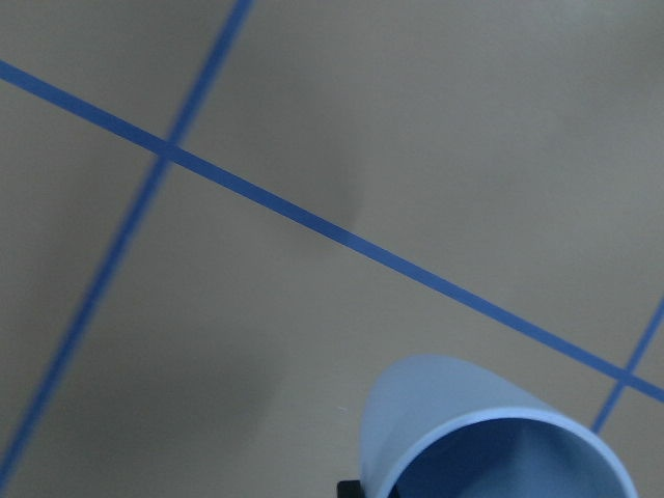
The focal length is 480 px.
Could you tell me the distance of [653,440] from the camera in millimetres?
416

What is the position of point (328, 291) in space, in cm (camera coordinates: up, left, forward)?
(-2.8, 0.3, 34.4)

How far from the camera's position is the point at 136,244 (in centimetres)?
31.6

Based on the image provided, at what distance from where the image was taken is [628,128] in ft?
1.20

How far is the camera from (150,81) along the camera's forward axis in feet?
0.99

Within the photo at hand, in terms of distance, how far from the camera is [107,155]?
30.5 cm

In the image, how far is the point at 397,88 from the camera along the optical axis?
331mm

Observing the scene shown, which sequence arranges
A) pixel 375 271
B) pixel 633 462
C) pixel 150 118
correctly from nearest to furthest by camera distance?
pixel 150 118 < pixel 375 271 < pixel 633 462

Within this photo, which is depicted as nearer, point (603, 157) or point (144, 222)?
point (144, 222)

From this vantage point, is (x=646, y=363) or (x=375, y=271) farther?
(x=646, y=363)

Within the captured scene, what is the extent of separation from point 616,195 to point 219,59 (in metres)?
0.31

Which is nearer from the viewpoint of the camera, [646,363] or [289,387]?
[289,387]

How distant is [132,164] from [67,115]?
0.153 feet

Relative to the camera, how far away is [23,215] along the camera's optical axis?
11.89 inches

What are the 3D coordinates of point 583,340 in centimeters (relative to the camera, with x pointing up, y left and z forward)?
(-7.2, -20.2, 38.8)

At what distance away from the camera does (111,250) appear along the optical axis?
313 mm

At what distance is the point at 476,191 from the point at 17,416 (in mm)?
353

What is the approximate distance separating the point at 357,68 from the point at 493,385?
222 millimetres

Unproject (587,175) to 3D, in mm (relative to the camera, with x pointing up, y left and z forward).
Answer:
(58, -194, 367)

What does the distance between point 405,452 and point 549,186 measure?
0.916ft

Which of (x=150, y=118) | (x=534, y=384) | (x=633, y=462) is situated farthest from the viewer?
(x=633, y=462)

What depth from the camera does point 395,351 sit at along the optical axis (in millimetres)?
361

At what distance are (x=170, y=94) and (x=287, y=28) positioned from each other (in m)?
0.09
